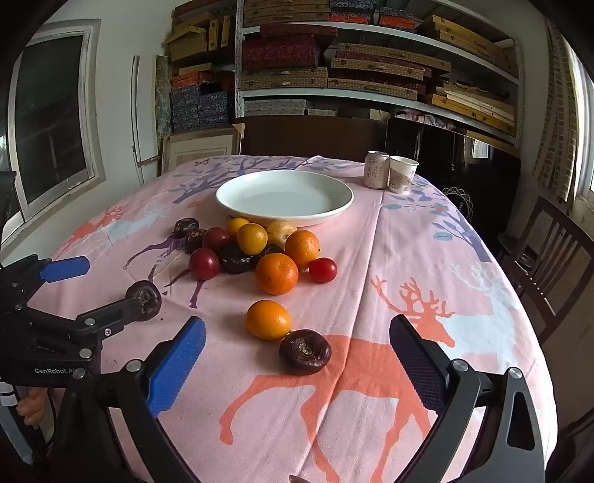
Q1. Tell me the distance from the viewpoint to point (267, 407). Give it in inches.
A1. 6 in

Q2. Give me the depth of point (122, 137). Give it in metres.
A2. 1.01 m

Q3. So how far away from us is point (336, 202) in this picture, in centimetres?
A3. 43 cm

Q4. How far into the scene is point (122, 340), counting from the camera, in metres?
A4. 0.17 m

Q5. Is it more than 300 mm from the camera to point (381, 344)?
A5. no

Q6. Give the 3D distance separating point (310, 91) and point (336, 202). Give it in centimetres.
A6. 107 cm

